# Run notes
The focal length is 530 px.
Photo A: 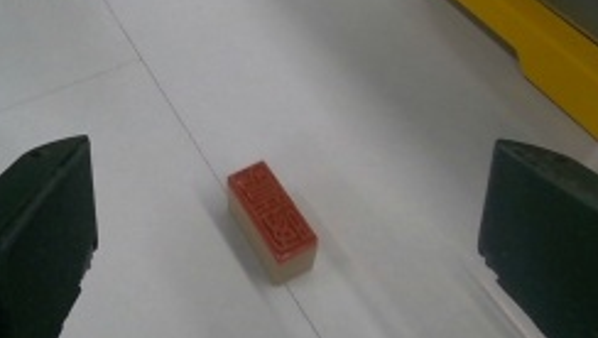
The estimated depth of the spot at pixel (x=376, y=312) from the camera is 18.5 cm.
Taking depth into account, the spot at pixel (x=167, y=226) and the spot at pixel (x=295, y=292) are 5.2 cm apart.
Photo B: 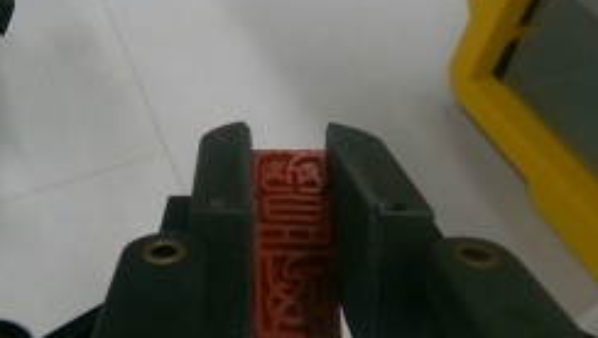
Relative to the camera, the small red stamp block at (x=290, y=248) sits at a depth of 9.4 cm.
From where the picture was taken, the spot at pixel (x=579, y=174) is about 24.5 cm away.
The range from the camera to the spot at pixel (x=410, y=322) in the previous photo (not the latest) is 18.4 cm.
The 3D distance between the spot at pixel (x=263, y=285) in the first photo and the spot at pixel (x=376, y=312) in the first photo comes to 3.9 cm.
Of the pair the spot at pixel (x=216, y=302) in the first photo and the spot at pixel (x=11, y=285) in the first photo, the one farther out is the spot at pixel (x=216, y=302) in the first photo.
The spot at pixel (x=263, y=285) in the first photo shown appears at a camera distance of 18.6 cm.
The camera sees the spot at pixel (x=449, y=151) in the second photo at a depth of 28.0 cm.
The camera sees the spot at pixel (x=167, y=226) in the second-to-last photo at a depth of 19.3 cm.
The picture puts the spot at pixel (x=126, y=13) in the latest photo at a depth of 31.6 cm.
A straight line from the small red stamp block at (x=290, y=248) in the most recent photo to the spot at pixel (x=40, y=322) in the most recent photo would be 15.5 cm long.
